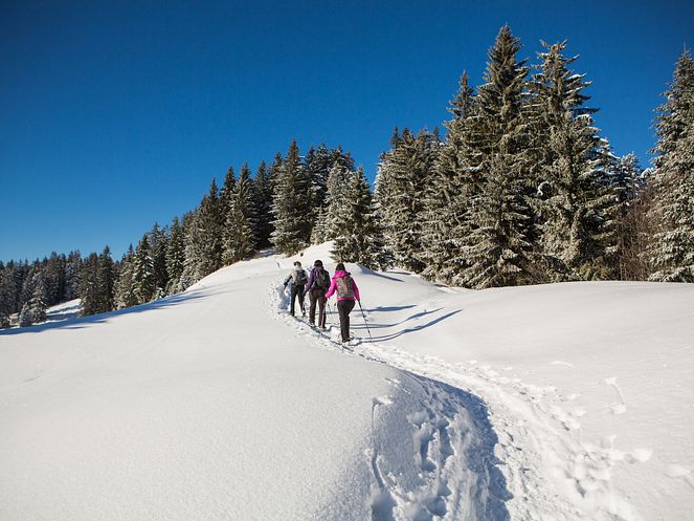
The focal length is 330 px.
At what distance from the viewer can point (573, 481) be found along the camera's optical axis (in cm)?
327

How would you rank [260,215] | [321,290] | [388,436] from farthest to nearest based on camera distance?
[260,215], [321,290], [388,436]

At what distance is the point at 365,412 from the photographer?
3770mm

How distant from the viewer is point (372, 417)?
3.68 m

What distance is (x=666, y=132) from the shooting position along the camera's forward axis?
18.6 metres

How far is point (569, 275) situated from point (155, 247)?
64.4m

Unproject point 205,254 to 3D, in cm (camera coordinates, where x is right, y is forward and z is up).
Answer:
(-2122, 4925, 101)

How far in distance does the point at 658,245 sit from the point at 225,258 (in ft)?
146

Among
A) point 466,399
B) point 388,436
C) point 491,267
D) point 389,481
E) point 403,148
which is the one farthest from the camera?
point 403,148

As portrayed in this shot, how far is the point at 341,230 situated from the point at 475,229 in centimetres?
1344

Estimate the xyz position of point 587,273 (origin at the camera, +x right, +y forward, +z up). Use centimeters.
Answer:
(1253, 1695, -63)

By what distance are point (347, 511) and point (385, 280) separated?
51.0 feet

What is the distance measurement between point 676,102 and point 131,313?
28.2 m

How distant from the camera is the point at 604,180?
1717 centimetres

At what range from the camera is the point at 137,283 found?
2216 inches

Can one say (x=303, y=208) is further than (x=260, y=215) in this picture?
No

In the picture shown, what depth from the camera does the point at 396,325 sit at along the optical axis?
11.7 meters

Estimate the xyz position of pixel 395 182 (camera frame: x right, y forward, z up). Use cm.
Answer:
(452, 3077, 733)

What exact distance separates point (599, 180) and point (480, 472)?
19.2m

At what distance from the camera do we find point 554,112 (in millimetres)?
18153

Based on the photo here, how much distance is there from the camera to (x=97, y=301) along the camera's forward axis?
71860 mm

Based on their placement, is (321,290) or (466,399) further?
(321,290)

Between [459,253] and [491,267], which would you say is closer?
[491,267]
